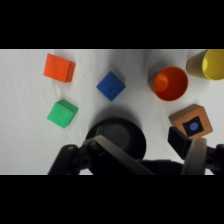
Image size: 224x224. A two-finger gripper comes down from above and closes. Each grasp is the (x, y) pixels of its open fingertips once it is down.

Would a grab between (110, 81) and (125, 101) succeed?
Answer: No

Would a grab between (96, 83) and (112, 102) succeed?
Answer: Yes

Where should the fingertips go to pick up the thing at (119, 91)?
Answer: [[101, 76], [121, 96]]

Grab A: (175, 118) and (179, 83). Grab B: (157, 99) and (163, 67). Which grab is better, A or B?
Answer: B

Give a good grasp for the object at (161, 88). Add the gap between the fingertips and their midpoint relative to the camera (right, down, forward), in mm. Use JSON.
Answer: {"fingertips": [[156, 99], [161, 67]], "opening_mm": 90, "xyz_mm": [133, -85, 346]}

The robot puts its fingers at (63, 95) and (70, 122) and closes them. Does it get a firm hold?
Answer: No

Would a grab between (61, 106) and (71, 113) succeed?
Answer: No

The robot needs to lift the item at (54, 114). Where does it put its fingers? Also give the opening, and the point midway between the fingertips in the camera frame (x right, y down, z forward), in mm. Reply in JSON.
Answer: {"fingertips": [[52, 104], [78, 119]], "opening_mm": 87, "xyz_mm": [-140, -5, 360]}

